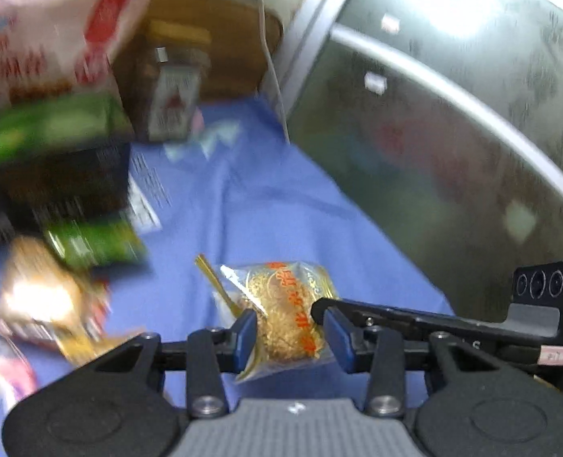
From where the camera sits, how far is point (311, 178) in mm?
455

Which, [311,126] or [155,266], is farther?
[311,126]

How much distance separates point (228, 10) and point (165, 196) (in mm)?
353

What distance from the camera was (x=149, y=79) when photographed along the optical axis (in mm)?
335

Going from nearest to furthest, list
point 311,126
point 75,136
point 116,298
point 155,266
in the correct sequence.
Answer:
point 116,298 → point 155,266 → point 75,136 → point 311,126

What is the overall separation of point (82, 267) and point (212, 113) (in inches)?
15.79

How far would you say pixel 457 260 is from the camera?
0.473 meters

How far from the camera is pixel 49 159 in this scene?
0.191m

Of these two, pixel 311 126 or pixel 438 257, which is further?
pixel 311 126

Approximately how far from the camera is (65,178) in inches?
8.40

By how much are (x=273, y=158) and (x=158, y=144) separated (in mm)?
178

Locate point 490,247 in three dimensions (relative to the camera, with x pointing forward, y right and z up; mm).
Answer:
(425, 357, -28)

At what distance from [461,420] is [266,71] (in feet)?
2.153

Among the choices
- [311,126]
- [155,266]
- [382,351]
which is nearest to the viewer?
[382,351]

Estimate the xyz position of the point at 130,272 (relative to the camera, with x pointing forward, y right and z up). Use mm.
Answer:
(223, -125, -35)

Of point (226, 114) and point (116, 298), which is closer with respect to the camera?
point (116, 298)

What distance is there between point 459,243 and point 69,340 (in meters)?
0.552

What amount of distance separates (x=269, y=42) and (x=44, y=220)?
20.33 inches

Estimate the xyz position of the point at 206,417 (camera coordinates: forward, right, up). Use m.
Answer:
(0.056, -0.017, -0.042)

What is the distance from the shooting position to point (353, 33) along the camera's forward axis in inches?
18.59

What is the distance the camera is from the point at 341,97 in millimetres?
532

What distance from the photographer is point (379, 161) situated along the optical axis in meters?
0.525

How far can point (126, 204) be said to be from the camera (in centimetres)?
28.2
